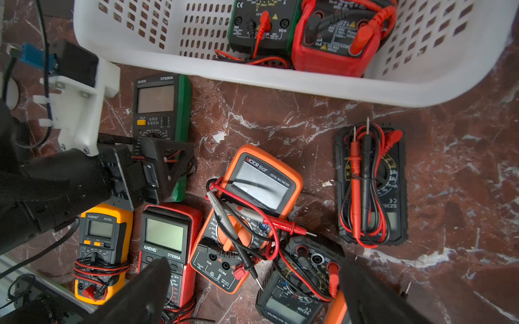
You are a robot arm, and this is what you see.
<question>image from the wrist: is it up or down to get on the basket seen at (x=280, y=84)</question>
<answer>up</answer>
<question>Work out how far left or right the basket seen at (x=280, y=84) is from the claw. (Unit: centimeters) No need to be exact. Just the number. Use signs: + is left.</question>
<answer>-2</answer>
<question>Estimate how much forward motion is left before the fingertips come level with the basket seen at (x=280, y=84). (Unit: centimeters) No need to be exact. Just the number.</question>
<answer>8</answer>
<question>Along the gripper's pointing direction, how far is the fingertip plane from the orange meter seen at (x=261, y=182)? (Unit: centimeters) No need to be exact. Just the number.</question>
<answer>11</answer>
